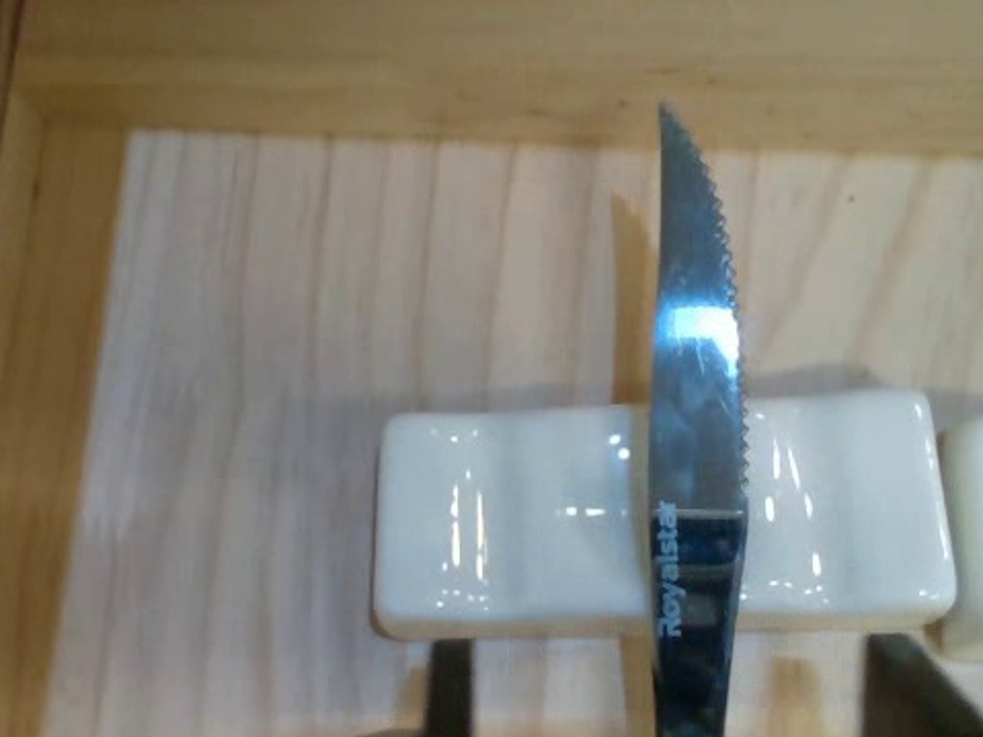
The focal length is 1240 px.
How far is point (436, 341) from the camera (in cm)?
27.0
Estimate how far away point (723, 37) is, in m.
0.23
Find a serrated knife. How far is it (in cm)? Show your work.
Pixel: (698, 378)
Endpoints: (651, 498), (745, 498)
Apparent size = 745 - 651 = 94 px
True size ≈ 1.7 cm
Depth = focal length × true size / apparent size = 1240 × 1.7 / 94 = 22.4 cm
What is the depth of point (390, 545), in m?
0.24
